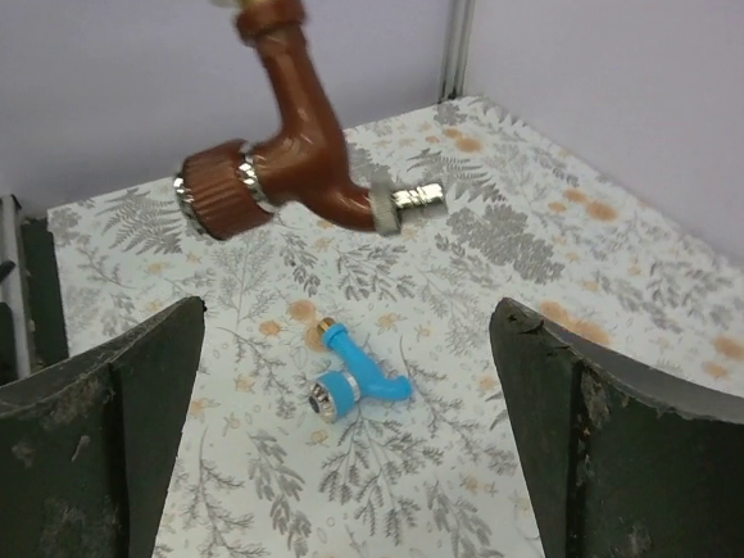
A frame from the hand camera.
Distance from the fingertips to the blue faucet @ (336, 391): 28.8 centimetres.
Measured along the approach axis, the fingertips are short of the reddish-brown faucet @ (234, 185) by 6.1 centimetres.
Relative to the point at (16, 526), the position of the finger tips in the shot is higher.
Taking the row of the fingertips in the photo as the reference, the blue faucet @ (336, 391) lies below it.
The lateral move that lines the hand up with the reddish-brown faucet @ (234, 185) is 4.3 centimetres to the left.
